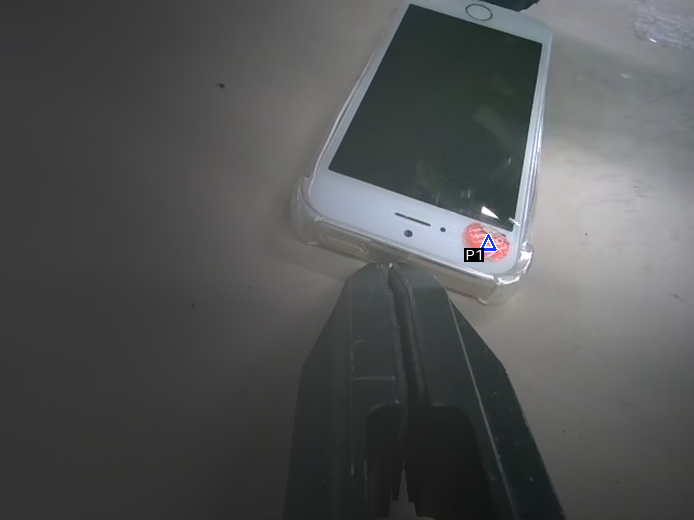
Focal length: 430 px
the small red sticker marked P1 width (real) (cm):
1.2
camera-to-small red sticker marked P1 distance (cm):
10.8
